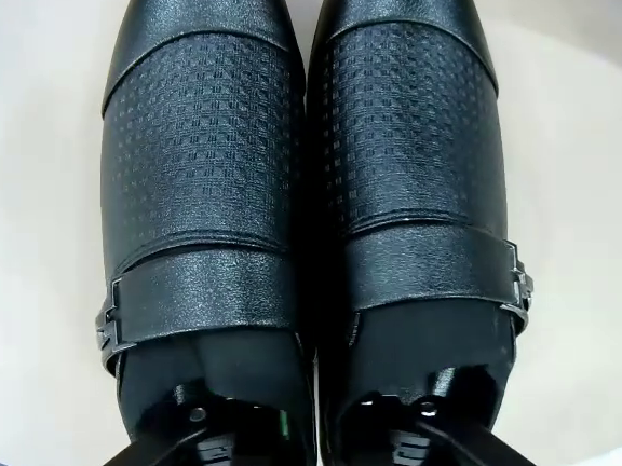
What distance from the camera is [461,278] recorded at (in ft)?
0.333

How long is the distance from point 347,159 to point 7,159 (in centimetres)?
17.9

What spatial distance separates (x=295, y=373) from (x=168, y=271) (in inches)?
1.74

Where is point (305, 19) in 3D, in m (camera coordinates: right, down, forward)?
(-0.003, -0.098, 0.162)

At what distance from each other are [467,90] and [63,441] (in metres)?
0.307

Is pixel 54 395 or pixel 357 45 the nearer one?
pixel 357 45

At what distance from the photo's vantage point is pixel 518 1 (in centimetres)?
16.6

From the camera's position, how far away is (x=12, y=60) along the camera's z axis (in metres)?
0.149

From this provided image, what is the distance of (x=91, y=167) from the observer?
169mm

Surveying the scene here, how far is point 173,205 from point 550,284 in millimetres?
213

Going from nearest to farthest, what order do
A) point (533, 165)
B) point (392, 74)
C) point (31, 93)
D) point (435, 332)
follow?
point (435, 332), point (392, 74), point (31, 93), point (533, 165)

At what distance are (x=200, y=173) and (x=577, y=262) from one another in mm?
223

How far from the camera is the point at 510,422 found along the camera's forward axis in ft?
0.756

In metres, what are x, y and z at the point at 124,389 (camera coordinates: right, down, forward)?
(-0.058, 0.048, 0.105)

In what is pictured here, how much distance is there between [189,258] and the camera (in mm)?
103

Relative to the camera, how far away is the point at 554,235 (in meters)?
0.199

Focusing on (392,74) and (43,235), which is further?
(43,235)

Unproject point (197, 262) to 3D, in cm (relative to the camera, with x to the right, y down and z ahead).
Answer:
(-3.1, 0.8, 10.2)

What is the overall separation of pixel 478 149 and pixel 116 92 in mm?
130

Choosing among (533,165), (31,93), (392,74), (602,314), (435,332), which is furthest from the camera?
(602,314)

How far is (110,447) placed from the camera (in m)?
0.207

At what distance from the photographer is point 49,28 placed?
0.149m

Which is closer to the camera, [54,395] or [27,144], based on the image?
[27,144]
